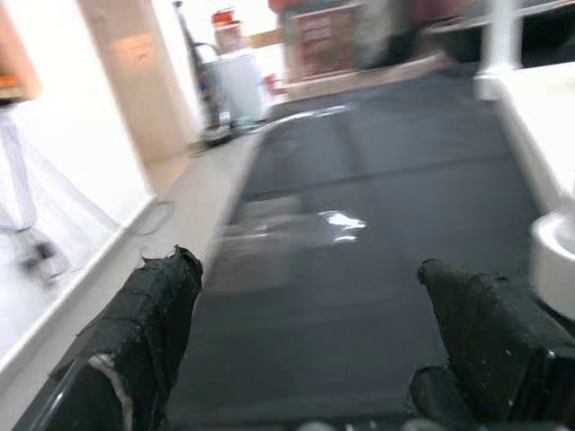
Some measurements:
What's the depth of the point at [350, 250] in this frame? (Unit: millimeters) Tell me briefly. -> From the lens, the point at [350, 250] is about 287mm away.
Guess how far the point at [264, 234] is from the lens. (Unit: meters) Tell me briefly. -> The point at [264, 234] sits 0.337m from the camera.
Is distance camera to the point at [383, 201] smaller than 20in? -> yes
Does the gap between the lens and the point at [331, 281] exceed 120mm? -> yes
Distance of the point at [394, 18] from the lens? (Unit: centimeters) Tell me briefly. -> The point at [394, 18] appears at a camera distance of 117.9cm.
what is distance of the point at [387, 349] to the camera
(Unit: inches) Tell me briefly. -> In camera coordinates, the point at [387, 349] has a depth of 7.6in.
